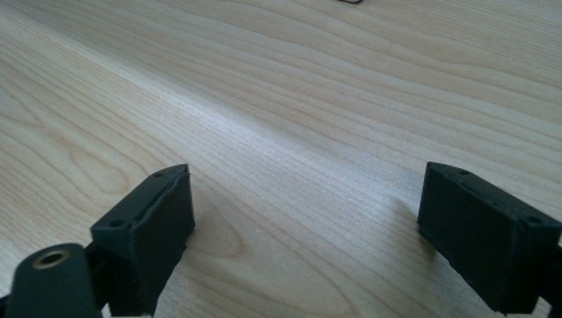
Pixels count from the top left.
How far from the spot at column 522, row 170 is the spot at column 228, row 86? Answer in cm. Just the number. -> 12.6
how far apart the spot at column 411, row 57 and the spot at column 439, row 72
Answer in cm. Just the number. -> 1.5
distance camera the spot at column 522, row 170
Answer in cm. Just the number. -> 11.2
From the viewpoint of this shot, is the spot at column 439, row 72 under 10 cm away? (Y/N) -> N
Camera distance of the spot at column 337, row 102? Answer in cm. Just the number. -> 12.7
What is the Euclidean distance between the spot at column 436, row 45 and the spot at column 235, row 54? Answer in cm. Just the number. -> 10.2
